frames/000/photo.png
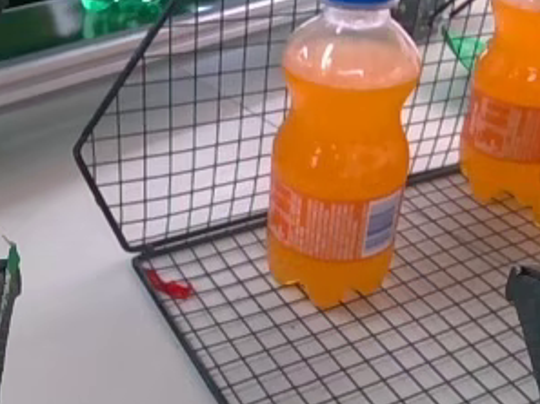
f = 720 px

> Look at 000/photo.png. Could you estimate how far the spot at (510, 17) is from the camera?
37.7 centimetres.
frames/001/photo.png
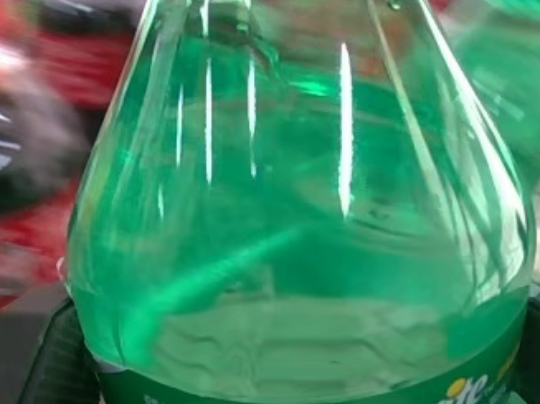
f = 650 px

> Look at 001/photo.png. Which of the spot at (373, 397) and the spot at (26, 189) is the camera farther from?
The spot at (26, 189).
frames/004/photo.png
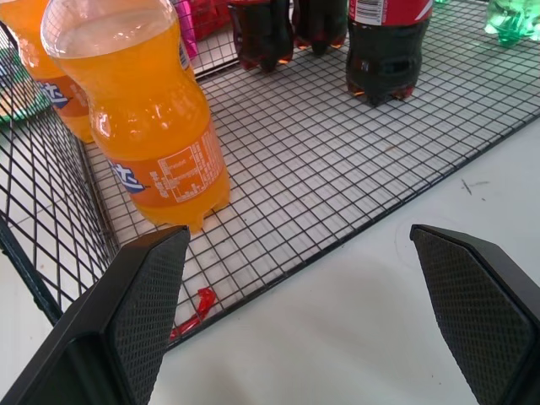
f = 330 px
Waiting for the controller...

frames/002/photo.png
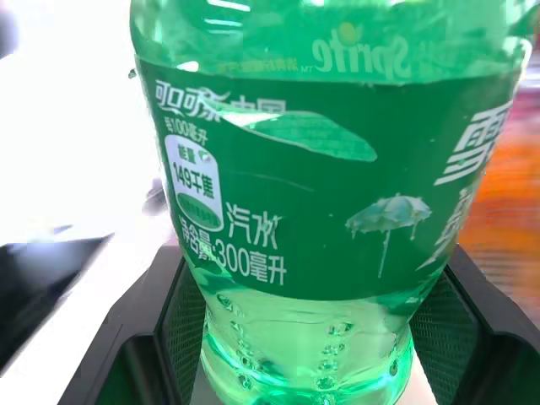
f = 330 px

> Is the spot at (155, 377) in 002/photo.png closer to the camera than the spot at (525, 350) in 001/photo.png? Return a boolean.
True
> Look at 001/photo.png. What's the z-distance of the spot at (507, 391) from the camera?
8.1 centimetres.
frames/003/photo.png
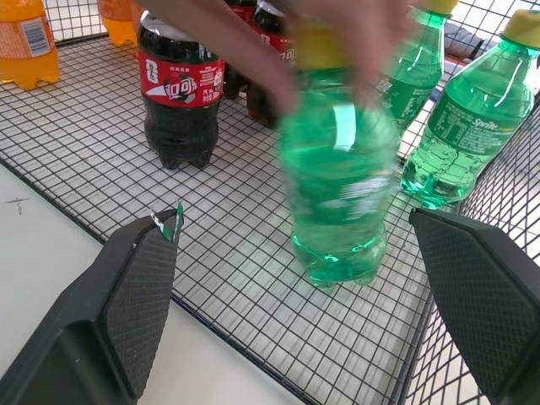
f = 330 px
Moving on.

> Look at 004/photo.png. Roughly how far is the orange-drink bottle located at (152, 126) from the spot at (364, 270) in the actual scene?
12.9 centimetres.
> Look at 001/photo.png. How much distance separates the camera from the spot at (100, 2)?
25.7 centimetres.
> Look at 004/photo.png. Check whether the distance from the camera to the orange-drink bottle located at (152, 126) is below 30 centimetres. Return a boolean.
True
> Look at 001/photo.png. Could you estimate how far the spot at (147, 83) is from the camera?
7.5 centimetres.
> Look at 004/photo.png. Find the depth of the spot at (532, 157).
21.7 centimetres.
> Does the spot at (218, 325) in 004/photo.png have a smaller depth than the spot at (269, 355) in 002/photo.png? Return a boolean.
False
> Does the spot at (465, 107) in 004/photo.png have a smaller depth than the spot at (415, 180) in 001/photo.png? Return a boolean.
False
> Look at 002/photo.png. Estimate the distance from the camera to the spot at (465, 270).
6.9 centimetres.
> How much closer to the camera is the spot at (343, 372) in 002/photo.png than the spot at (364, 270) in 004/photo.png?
10.5 centimetres.
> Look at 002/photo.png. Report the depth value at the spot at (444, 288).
6.9 centimetres.
